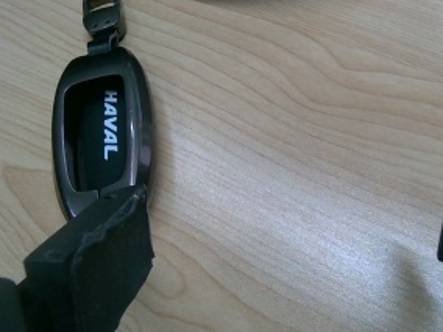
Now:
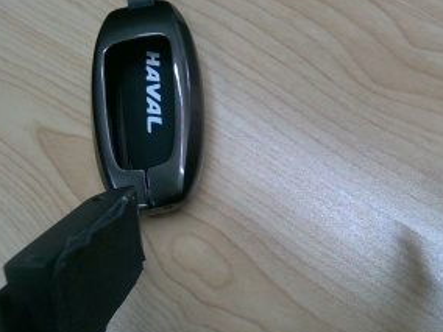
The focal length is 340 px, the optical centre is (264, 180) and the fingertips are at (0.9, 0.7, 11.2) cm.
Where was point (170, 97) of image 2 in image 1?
[122, 125]
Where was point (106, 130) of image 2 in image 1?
[64, 158]
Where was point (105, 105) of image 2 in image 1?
[63, 136]
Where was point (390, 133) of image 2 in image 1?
[328, 143]
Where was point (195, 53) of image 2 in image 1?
[149, 89]
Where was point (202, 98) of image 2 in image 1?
[154, 126]
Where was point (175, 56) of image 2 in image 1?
[128, 91]
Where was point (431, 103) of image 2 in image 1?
[363, 114]
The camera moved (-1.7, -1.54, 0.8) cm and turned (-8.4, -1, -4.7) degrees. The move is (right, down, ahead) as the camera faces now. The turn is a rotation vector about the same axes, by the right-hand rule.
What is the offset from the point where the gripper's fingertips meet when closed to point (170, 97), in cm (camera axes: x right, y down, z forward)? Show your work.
Match in image 1: (122, 125)
Lens distortion: small
Without the rotation = (122, 125) rotated by (8.4, 1, 4.7) degrees = (131, 61)
Shift in x = 131 - 170 = -39 px
Pixels from centre = 131 - 264 = -133 px
Depth = (focal length × move right - pixels from centre × move ahead) / shift = (340 × (-1.7) - (-133) × 0.8) / (-39) = (-578 - (-106.4)) / (-39) = -471.6 / (-39) = 12.1 cm
Right of the camera = (x - centre x) × depth / focal length = (170 - 264) × 12.1 / 340 = -3.3 cm
Down from the camera = (y - centre y) × depth / focal length = (97 - 180) × 12.1 / 340 = -3.0 cm
Offset = (right, down, depth) - fingertips = (-3.3, -3.0, 12.1) - (0.9, 0.7, 11.2) = (-4.2, -3.7, 0.9) cm
Is that point where the fingertips would close? no
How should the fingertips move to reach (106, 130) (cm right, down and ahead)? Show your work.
Match in image 1: (64, 158)
Lens distortion: small
Without the rotation = (64, 158) rotated by (8.4, 1, 4.7) degrees = (72, 91)
Shift in y = 91 - 130 = -39 px
Pixels from centre = 91 - 180 = -89 px
Depth = (focal length × move down - pixels from centre × move ahead) / shift = (340 × (-1.54) - (-89) × 0.8) / (-39) = (-523.6 - (-71.2)) / (-39) = -452.4 / (-39) = 11.6 cm
Right of the camera = (x - centre x) × depth / focal length = (106 - 264) × 11.6 / 340 = -5.4 cm
Down from the camera = (y - centre y) × depth / focal length = (130 - 180) × 11.6 / 340 = -1.7 cm
Offset = (right, down, depth) - fingertips = (-5.4, -1.7, 11.6) - (0.9, 0.7, 11.2) = (-6.3, -2.4, 0.4) cm
Is that point where the fingertips would close? no
